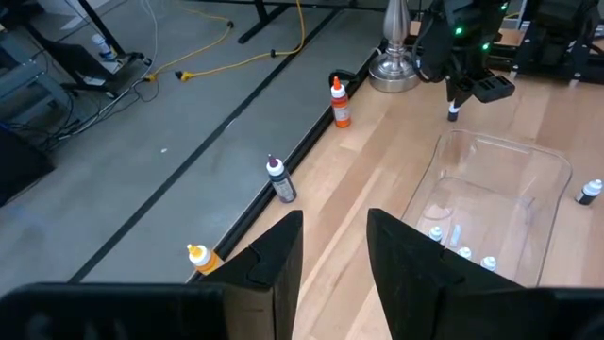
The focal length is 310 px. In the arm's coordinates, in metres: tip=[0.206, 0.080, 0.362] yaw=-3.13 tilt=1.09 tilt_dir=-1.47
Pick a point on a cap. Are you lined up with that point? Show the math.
Cap: at (489, 259)
Going straight down, the gripper lands: below the image
Error right in the image ≈ 0.201 m
Error up in the image ≈ 0.143 m
Image right, in the arm's axes = (cos(yaw), sin(yaw)) = (cos(-3.13), sin(-3.13)) = (-1.000, -0.012)
Image up, in the arm's axes = (-sin(yaw), cos(yaw)) = (0.012, -1.000)
Move = error right × image right + error up × image up = 0.201 × (-1.000, -0.012) + 0.143 × (0.012, -1.000) = (-0.199, -0.145) m
New position = tip + move = (0.206, 0.080) + (-0.199, -0.145) = (0.007, -0.065) m
Distance to move = √((-0.199)² + (-0.145)²) = 0.246 m
Lined up (within 0.02 m)? 0.246 ≥ 0.02, so no
